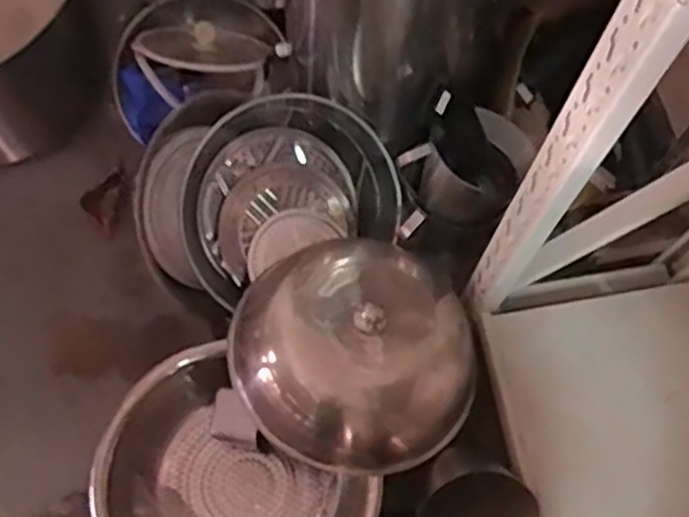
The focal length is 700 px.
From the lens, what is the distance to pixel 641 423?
4.679ft

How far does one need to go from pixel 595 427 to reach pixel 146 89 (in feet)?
4.050

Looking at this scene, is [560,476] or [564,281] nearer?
[560,476]

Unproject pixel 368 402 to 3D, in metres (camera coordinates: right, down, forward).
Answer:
(0.049, 0.290, 1.370)

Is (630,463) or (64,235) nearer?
(630,463)

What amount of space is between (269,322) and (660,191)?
0.759 metres

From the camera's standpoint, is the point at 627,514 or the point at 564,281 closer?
the point at 627,514

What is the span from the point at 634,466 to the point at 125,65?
1395 millimetres

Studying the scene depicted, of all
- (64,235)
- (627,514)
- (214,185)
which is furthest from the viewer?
(64,235)

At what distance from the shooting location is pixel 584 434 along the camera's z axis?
1442 millimetres

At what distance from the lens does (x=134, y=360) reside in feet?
5.331

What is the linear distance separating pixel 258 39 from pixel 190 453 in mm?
970

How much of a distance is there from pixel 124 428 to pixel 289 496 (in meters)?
0.377

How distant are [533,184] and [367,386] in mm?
508

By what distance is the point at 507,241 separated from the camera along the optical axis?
1268 millimetres

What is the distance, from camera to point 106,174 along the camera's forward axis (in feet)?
5.587

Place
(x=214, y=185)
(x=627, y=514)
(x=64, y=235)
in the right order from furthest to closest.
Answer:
(x=64, y=235) > (x=214, y=185) > (x=627, y=514)

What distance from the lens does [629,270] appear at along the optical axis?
159.2cm

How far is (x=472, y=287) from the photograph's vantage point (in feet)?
4.869

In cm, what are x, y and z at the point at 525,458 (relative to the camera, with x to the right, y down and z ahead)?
(38.1, 42.3, 142.3)

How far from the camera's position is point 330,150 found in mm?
1678

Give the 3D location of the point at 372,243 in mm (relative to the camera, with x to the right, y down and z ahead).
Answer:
(62, -27, 1579)

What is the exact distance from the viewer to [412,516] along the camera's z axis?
131.5 cm
